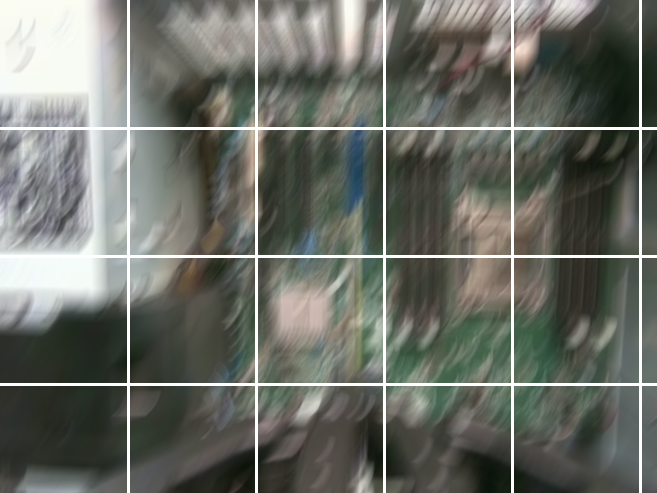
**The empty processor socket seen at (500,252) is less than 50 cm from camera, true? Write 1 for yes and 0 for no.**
1

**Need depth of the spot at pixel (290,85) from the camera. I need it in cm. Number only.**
32.6

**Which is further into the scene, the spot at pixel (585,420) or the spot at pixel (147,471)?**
spot at pixel (585,420)

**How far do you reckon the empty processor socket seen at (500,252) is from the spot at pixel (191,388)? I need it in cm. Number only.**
24.9

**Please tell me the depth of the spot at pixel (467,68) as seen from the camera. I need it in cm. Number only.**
31.5

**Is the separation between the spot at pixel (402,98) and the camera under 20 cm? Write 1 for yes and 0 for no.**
0

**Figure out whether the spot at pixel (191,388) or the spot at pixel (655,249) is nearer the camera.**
spot at pixel (191,388)

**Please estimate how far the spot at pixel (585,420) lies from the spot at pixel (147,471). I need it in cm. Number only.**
36.8

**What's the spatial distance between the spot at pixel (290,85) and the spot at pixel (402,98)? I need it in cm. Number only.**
9.1

